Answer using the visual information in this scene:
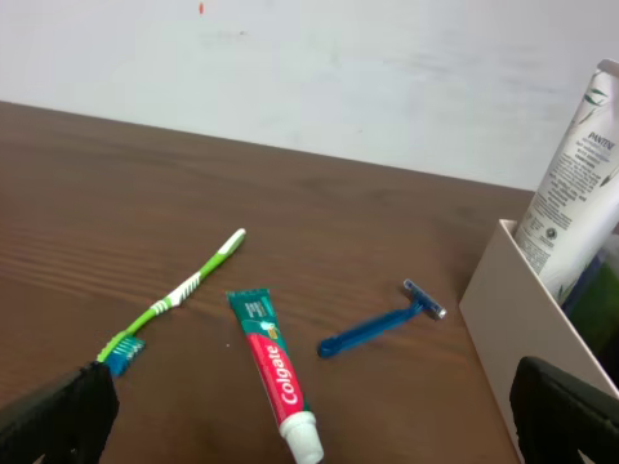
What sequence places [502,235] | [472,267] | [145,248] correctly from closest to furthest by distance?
[502,235] → [145,248] → [472,267]

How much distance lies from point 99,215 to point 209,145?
0.22 meters

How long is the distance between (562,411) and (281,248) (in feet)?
1.12

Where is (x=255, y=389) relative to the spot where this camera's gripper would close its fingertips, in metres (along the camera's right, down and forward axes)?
(-0.033, 0.069, 0.178)

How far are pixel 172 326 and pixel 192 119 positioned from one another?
37.9 cm

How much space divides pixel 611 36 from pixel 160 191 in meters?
0.55

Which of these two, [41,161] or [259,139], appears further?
[259,139]

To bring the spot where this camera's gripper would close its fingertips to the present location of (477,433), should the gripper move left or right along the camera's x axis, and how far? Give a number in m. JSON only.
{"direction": "right", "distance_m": 0.111}

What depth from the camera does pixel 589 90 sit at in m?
0.26

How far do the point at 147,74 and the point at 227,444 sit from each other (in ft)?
1.65

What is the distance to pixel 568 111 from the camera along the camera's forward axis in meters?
0.55

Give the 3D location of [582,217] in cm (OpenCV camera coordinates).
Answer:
(17.1, -0.9, 26.3)

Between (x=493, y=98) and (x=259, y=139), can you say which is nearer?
(x=493, y=98)

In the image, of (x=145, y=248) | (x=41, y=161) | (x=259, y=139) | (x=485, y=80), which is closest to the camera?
(x=145, y=248)

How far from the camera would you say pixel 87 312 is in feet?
1.00

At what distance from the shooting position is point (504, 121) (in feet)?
1.84

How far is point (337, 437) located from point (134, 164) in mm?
402

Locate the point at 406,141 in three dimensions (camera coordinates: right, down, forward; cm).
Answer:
(13.6, -12.7, 58.8)

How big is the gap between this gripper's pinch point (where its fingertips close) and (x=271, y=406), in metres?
0.19

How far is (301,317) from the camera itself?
334 millimetres

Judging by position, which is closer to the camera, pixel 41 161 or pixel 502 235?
pixel 502 235

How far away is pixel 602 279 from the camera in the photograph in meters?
0.27

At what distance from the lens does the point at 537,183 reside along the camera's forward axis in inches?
23.83

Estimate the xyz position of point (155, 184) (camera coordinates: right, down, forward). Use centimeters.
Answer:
(-17.6, -5.4, 47.4)

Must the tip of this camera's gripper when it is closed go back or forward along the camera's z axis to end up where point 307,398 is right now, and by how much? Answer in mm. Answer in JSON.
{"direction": "forward", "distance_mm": 178}

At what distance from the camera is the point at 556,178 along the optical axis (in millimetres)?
279

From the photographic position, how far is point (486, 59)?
520mm
